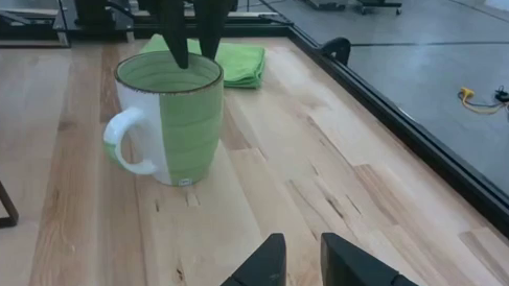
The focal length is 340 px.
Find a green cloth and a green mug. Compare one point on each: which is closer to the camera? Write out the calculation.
Green cloth: pixel (239, 57), depth ≈ 55.9 cm
Green mug: pixel (169, 95), depth ≈ 25.5 cm
Comparison: 25.5 < 55.9
Closer: green mug
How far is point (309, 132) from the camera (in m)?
0.431
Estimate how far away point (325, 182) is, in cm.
35.9
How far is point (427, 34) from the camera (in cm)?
385.9
